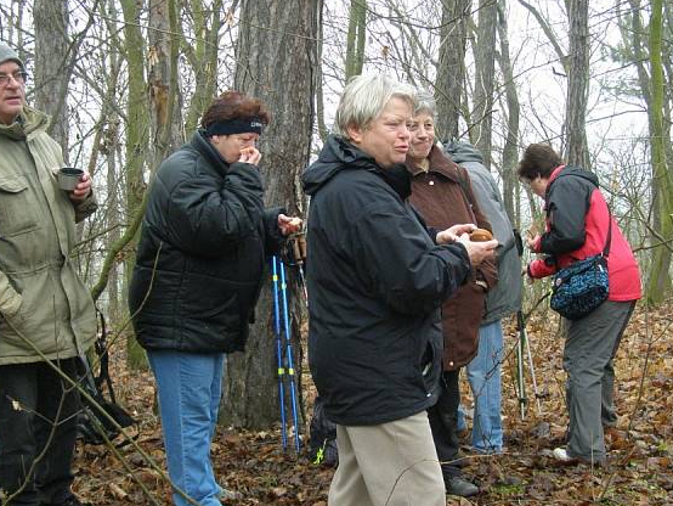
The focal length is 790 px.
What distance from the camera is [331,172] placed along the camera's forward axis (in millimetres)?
2871

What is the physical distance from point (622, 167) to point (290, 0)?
17.0ft

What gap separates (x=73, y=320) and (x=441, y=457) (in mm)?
2173

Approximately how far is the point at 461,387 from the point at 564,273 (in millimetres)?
3190

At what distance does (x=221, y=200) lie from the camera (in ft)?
12.1

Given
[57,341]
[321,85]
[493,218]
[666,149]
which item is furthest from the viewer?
[321,85]

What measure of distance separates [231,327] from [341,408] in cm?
127

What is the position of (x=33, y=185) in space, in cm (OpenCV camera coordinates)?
(-143, -32, 368)

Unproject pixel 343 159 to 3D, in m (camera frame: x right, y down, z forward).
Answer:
(0.02, -0.34, 2.86)

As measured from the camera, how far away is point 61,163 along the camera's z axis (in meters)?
3.98

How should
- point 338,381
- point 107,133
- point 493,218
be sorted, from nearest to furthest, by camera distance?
point 338,381, point 493,218, point 107,133

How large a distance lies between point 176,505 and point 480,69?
37.6 feet

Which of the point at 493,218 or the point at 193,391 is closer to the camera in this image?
the point at 193,391

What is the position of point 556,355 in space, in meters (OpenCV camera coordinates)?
(2.39, 1.12, 8.57)

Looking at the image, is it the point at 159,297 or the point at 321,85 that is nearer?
the point at 159,297

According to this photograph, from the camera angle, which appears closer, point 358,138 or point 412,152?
point 358,138

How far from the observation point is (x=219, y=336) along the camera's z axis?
12.6ft

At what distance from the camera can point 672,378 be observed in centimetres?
689

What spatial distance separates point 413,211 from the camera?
10.0 ft

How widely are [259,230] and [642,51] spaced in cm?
1633

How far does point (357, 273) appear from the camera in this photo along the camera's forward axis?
2746mm

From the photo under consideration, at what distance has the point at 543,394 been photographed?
677cm

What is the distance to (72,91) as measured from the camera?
27.3 feet
